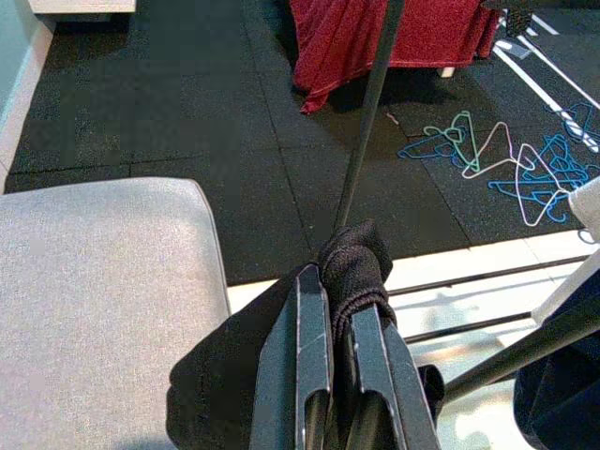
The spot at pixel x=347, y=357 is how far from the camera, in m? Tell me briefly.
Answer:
The spot at pixel x=347, y=357 sits 0.073 metres from the camera.
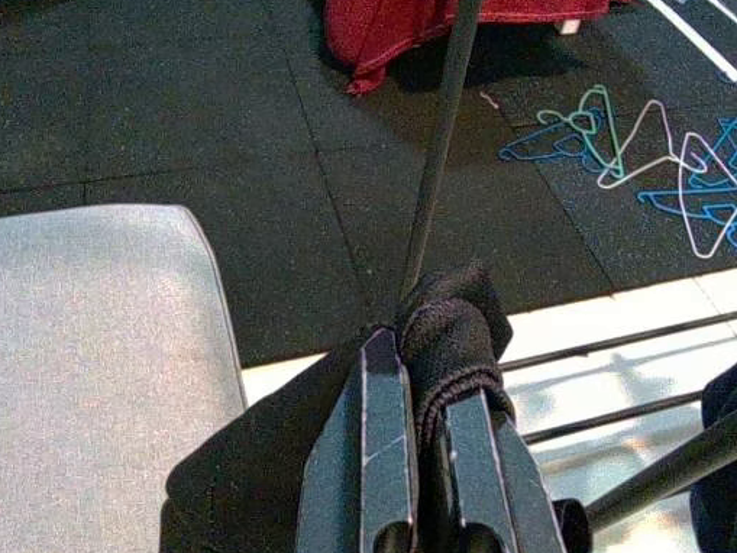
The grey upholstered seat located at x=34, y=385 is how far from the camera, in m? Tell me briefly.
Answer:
The grey upholstered seat located at x=34, y=385 sits 0.487 metres from the camera.
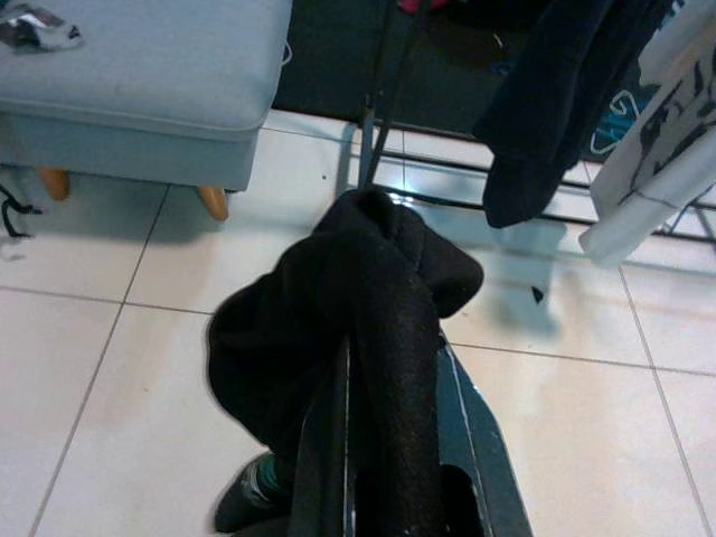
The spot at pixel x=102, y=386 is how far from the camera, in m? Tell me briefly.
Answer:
The spot at pixel x=102, y=386 sits 0.754 metres from the camera.
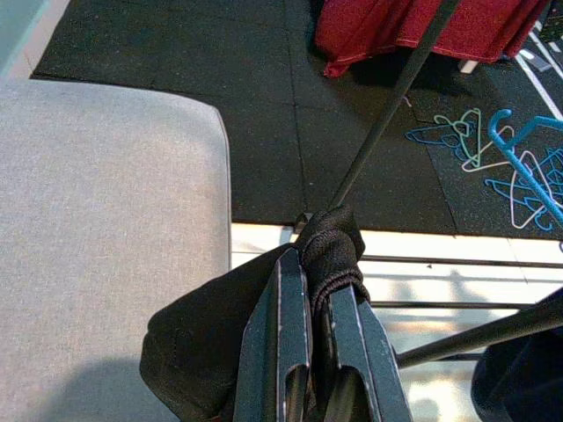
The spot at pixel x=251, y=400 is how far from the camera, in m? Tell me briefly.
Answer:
The spot at pixel x=251, y=400 sits 0.063 metres from the camera.
